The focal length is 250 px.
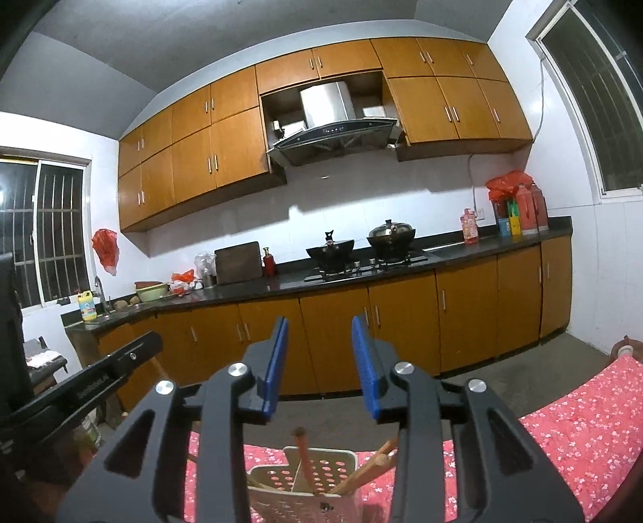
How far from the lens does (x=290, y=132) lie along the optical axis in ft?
5.864

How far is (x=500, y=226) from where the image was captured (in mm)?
1480

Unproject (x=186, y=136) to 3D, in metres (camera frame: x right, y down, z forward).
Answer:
(-1.051, -0.981, 1.545)

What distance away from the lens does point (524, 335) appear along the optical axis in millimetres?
1149

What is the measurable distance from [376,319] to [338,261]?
0.423 meters

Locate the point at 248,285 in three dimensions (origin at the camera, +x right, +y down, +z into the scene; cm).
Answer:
(-49.6, 16.2, 165.9)

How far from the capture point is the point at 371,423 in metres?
1.079

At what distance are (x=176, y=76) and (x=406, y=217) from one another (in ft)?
7.781

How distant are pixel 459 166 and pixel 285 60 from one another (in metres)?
1.582

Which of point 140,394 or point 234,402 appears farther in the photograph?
point 140,394

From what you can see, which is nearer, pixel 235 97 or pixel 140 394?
pixel 140 394

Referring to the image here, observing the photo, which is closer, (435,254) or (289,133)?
(435,254)

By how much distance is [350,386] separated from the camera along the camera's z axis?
134.5 cm

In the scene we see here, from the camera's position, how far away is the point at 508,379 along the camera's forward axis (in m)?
1.009

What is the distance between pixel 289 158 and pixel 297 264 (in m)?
0.784

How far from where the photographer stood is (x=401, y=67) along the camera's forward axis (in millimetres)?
1274

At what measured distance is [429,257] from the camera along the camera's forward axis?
134.3cm
